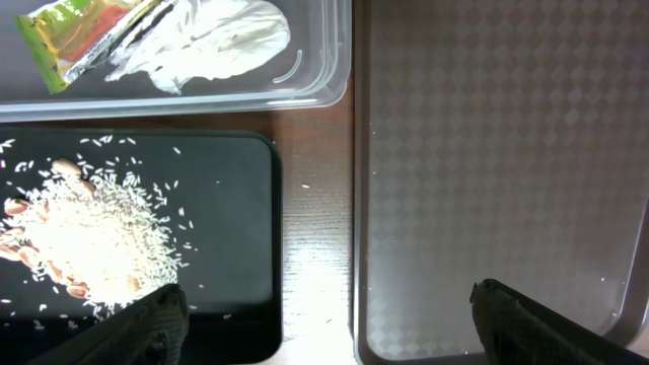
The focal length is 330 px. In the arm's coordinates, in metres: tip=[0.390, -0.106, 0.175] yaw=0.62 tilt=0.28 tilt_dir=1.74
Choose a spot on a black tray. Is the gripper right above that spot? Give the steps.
Black tray: pixel (233, 223)
Where the gripper would land: (298, 178)
Gap right in the picture ≈ -0.053 m
Gap up in the picture ≈ -0.037 m
Picture right, in the arm's axes = (cos(yaw), sin(yaw)) = (cos(0.62), sin(0.62)) = (0.814, 0.581)
Picture up, in the arm's axes = (-sin(yaw), cos(yaw)) = (-0.581, 0.814)
Move = gap right × picture right + gap up × picture up = -0.053 × (0.814, 0.581) + (-0.037) × (-0.581, 0.814) = (-0.022, -0.061) m
Target = tip + move = (0.390, -0.106) + (-0.022, -0.061) = (0.368, -0.167) m
Distance to move = √((-0.022)² + (-0.061)²) = 0.065 m
Lined up (within 0.02 m)? 0.065 ≥ 0.02, so no
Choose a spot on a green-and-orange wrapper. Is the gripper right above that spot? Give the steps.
Green-and-orange wrapper: pixel (76, 41)
Where the gripper would land: (298, 178)
Gap right in the picture ≈ -0.139 m
Gap up in the picture ≈ 0.096 m
Picture right, in the arm's axes = (cos(yaw), sin(yaw)) = (cos(0.62), sin(0.62)) = (0.814, 0.581)
Picture up, in the arm's axes = (-sin(yaw), cos(yaw)) = (-0.581, 0.814)
Move = gap right × picture right + gap up × picture up = -0.139 × (0.814, 0.581) + 0.096 × (-0.581, 0.814) = (-0.169, -0.003) m
Target = tip + move = (0.390, -0.106) + (-0.169, -0.003) = (0.221, -0.109) m
Distance to move = √((-0.169)² + (-0.003)²) = 0.169 m
Lined up (within 0.02 m)? 0.169 ≥ 0.02, so no
